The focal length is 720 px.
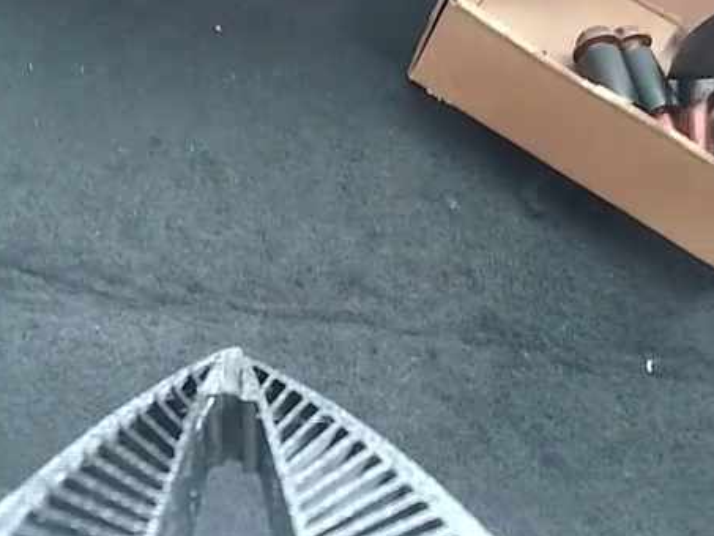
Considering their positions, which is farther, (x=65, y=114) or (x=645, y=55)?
(x=645, y=55)

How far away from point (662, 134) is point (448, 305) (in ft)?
0.32

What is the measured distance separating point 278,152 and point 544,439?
5.13 inches

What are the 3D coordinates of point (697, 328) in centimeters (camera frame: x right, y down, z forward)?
(12.4, 2.2, 27.5)

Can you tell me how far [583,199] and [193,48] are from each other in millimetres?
164

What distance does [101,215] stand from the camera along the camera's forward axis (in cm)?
21.6

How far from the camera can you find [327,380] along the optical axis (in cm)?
21.4

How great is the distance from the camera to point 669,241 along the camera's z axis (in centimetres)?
29.6

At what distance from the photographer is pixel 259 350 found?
21.1 centimetres

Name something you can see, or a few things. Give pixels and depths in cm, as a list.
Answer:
- task box [565, 123]: 27.7 cm

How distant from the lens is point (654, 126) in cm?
26.1

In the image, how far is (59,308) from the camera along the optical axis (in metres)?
0.20

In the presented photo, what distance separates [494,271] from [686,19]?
207 millimetres

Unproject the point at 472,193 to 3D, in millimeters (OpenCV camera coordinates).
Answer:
(43, -28, 276)

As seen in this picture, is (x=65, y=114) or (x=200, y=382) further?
(x=65, y=114)

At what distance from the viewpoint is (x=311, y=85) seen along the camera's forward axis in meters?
0.28

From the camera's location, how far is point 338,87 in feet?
0.93
